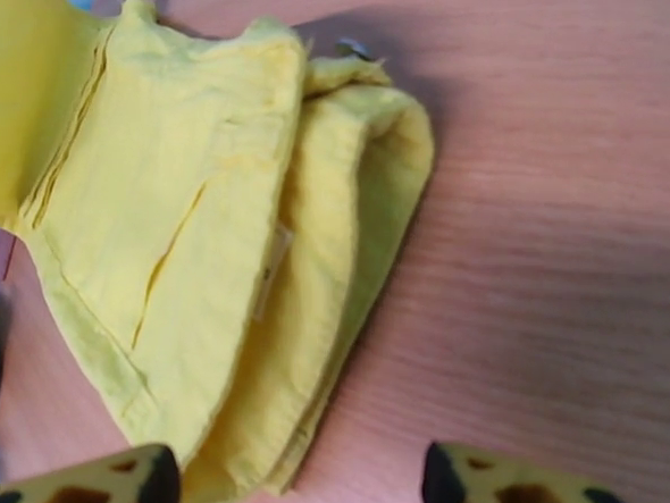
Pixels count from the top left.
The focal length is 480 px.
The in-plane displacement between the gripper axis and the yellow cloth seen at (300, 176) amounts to 0.003 metres left and 0.032 metres up.
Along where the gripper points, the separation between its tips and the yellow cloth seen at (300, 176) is 0.078 metres.
